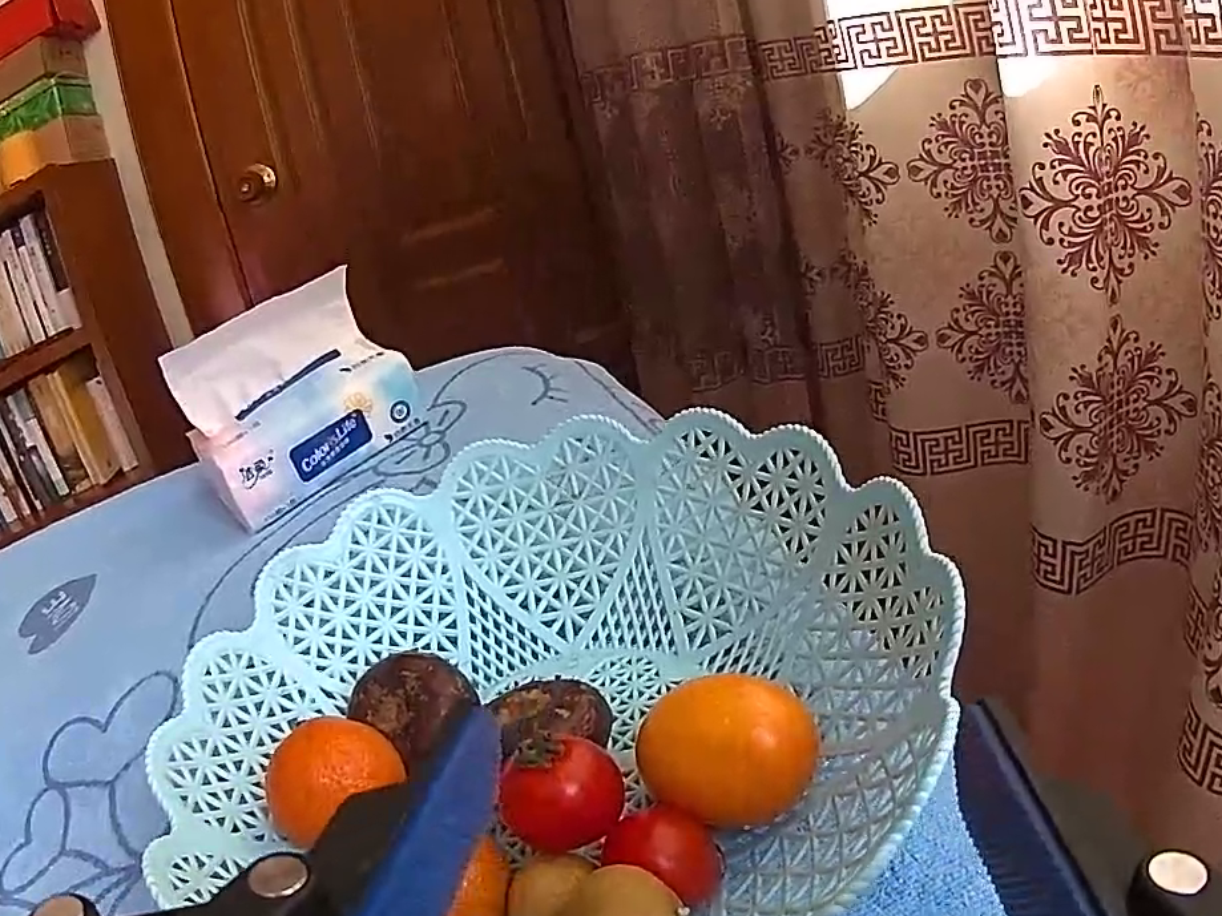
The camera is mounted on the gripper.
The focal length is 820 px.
Assuming the orange at (725, 746) stays put, should the light-blue lattice fruit basket at (599, 553) be carried down or up in the picture to reach it?
Answer: Down.
Considering only the image's vertical axis, to reach the light-blue lattice fruit basket at (599, 553), which way does the red tomato at (665, 842) need to move?
Answer: Up.
In the robot's view, is the orange at (725, 746) narrower than 1.1 inches?
Answer: Nope.
Destination is the red tomato at (665, 842). Moving the light-blue lattice fruit basket at (599, 553) there: closer to the camera or farther from the camera?
Answer: Closer.
